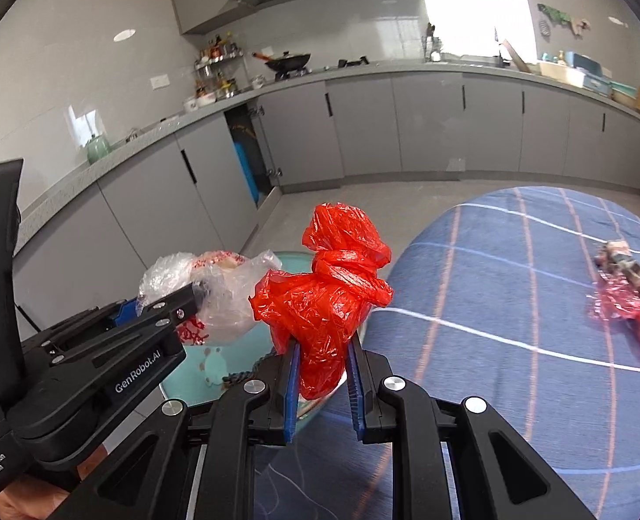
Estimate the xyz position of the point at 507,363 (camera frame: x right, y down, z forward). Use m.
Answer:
(0.135, 0.074, 0.150)

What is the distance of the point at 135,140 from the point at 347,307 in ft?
2.882

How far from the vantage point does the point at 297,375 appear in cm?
8.9

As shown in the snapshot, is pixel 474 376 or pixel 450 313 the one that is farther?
pixel 450 313

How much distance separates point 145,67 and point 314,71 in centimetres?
112.4

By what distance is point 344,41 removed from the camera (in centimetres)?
152.6

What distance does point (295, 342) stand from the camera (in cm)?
10.3

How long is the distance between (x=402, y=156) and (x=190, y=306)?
170.1 centimetres

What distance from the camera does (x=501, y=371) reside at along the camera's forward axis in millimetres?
147

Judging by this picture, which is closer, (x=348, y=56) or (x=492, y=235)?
(x=492, y=235)

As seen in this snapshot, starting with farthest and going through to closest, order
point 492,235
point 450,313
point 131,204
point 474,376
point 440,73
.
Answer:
point 440,73
point 131,204
point 492,235
point 450,313
point 474,376

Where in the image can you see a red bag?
(327, 304)

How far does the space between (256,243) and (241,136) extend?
0.791 meters

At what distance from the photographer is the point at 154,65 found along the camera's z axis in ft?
3.815

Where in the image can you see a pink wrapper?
(633, 299)

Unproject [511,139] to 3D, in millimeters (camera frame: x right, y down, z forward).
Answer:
(1233, -787, 1296)

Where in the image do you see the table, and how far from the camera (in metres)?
(498,330), 0.172 metres

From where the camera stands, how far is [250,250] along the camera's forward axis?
4.662 feet

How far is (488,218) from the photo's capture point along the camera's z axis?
0.895 feet

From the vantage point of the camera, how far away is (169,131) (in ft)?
2.561
